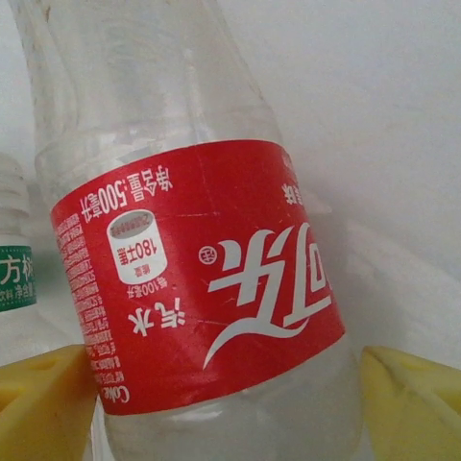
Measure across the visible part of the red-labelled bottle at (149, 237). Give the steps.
Physical size: about 5.3 cm
Opposite edges: (63, 261), (299, 196)
Size in pixels = sqrt((299 - 63)^2 + (261 - 196)^2) = 245 px
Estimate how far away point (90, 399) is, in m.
0.091
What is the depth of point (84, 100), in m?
0.081
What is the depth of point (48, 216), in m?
0.143
